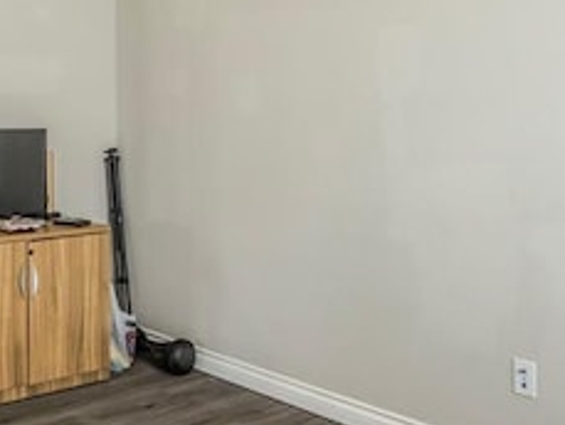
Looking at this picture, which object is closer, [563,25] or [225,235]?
[563,25]

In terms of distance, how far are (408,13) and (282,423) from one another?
1.81 meters

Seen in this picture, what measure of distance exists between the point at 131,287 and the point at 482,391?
84.0 inches

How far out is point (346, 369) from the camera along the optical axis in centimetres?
354

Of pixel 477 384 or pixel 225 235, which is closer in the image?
pixel 477 384

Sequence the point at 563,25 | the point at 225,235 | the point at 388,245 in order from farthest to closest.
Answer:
1. the point at 225,235
2. the point at 388,245
3. the point at 563,25

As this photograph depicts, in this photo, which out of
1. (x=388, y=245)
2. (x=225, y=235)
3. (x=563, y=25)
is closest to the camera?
(x=563, y=25)

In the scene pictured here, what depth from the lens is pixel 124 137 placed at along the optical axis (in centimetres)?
448

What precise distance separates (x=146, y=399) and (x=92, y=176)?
1.39 m

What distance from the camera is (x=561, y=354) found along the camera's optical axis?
294 cm

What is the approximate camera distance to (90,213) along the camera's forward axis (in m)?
4.43

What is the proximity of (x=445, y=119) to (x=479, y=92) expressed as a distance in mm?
165

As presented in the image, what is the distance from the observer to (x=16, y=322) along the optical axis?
3442 millimetres

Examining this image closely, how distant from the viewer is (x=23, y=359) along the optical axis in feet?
11.4

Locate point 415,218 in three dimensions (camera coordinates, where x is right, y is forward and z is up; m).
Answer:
(0.49, 3.23, -0.01)

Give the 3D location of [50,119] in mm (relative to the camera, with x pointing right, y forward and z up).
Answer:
(-1315, 4159, 518)

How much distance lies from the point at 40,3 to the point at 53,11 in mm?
88

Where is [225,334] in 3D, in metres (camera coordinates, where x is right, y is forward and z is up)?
(-0.31, 4.03, -0.61)

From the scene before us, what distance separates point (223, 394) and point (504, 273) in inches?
58.6

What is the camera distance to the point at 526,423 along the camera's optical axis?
3.05 m

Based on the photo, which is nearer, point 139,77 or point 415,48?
point 415,48

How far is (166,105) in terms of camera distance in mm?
4194

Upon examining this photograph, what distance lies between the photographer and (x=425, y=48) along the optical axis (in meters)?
3.12
